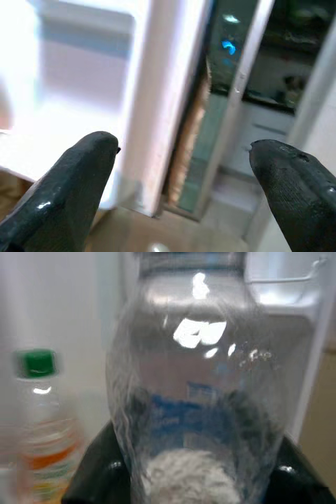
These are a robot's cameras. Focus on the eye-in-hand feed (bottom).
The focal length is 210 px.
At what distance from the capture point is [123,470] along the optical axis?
0.064 metres
